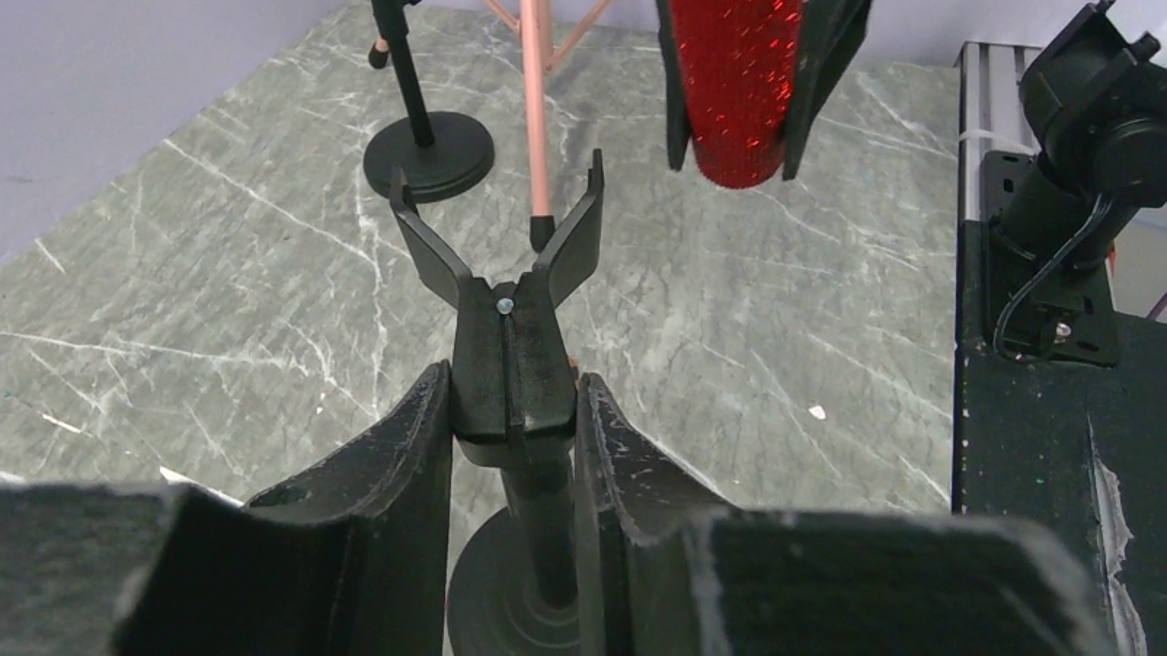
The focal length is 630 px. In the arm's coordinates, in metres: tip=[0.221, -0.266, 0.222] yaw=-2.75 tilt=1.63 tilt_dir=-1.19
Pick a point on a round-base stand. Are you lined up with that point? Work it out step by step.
Round-base stand: pixel (444, 168)
Where the gripper would land if it went straight down: (522, 384)
Error right in the picture ≈ -0.102 m
Error up in the picture ≈ 0.355 m
Picture right, in the arm's axes = (cos(yaw), sin(yaw)) = (cos(-2.75), sin(-2.75)) = (-0.924, -0.382)
Picture up, in the arm's axes = (-sin(yaw), cos(yaw)) = (0.382, -0.924)
Move = error right * picture right + error up * picture up = -0.102 * (-0.924, -0.382) + 0.355 * (0.382, -0.924) = (0.230, -0.289) m
New position = tip + move = (0.221, -0.266) + (0.230, -0.289) = (0.451, -0.555) m
Distance to move = sqrt(0.230^2 + (-0.289)^2) = 0.369 m
Lined up (within 0.02 m)? 0.369 >= 0.02, so no
